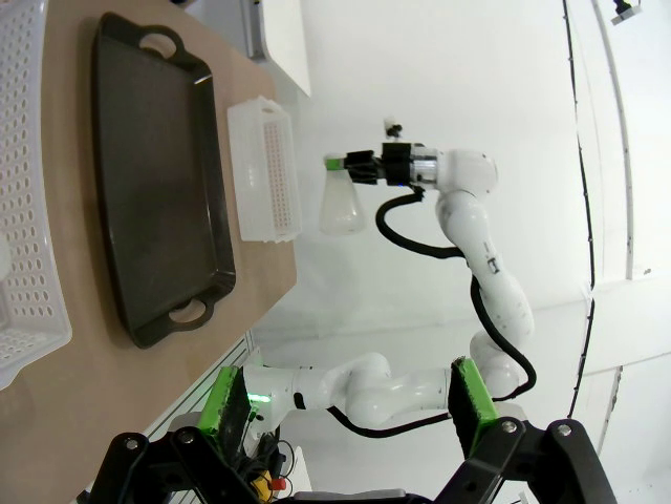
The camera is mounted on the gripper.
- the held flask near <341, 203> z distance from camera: 760 mm.
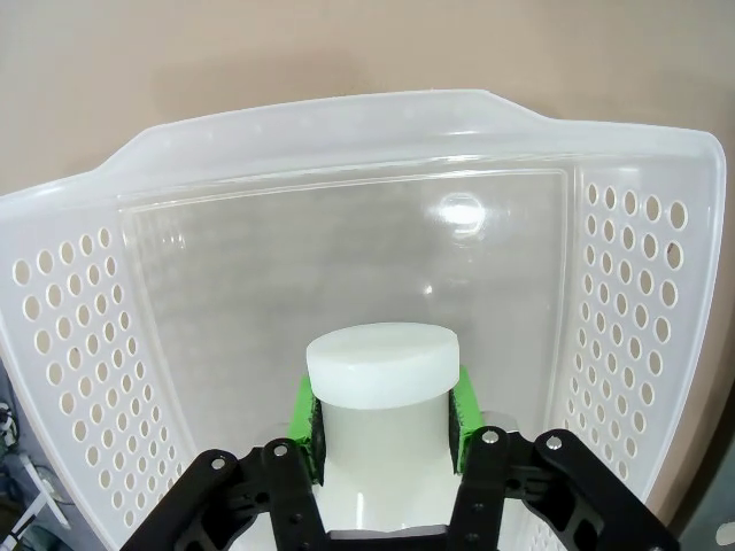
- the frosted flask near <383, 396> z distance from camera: 121 mm.
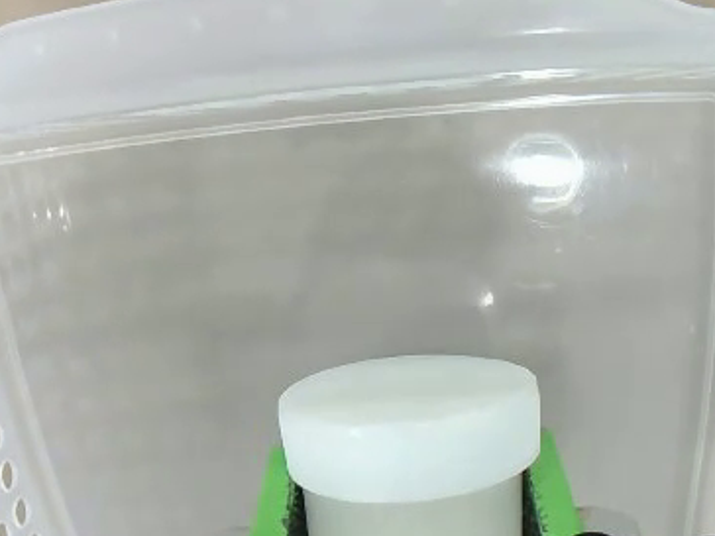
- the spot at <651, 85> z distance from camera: 146 mm.
